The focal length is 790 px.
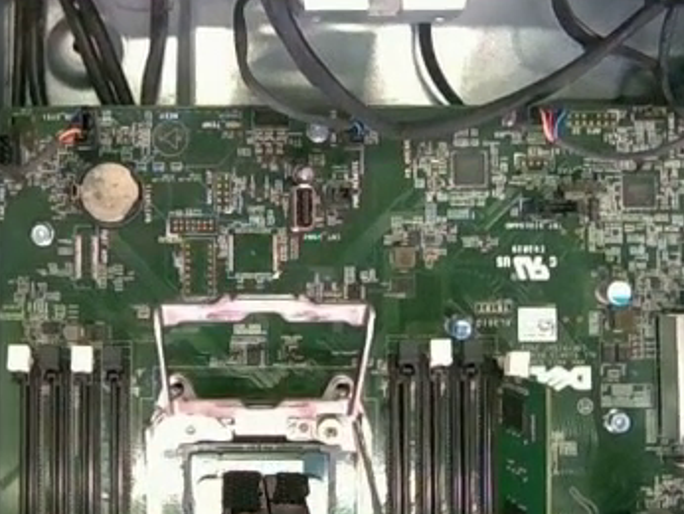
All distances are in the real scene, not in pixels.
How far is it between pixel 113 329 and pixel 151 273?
0.02 m

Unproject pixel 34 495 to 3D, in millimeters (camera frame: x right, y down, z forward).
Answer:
(-103, 80, 256)

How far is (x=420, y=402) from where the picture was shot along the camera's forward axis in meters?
0.27

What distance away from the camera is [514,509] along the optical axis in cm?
26.2

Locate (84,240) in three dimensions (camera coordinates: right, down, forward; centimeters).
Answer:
(-8.8, -0.5, 25.9)

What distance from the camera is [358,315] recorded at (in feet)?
0.89

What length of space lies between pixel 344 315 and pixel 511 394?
5.8 centimetres

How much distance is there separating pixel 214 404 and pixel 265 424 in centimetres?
1.8

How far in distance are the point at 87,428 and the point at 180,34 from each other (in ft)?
0.47

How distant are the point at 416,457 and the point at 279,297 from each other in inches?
2.75

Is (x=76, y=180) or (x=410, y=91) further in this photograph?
(x=410, y=91)

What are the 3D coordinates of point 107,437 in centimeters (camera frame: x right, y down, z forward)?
(-7.9, 6.1, 26.0)

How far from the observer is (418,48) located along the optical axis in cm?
28.6

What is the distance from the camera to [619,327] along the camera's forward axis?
28.0 cm

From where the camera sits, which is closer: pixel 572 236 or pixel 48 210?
pixel 48 210

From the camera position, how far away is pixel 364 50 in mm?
285

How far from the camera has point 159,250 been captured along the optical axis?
0.861 ft

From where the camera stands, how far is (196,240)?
0.867 feet

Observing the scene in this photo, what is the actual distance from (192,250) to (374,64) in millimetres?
94

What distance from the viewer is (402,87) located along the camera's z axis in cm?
28.5

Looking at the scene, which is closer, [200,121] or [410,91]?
[200,121]
